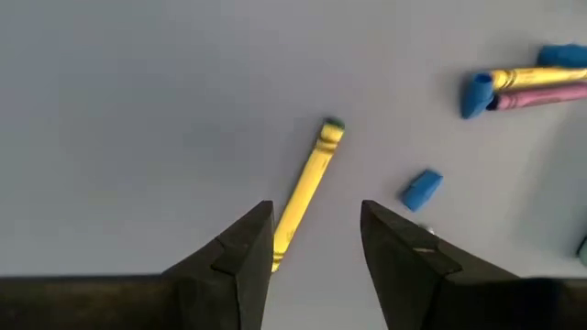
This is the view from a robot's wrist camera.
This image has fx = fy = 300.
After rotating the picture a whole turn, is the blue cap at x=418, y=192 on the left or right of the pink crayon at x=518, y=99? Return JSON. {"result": "left"}
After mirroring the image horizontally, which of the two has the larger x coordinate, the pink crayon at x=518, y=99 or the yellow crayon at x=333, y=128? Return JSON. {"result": "the yellow crayon"}
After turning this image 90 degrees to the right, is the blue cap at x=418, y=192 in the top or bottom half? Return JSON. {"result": "bottom"}
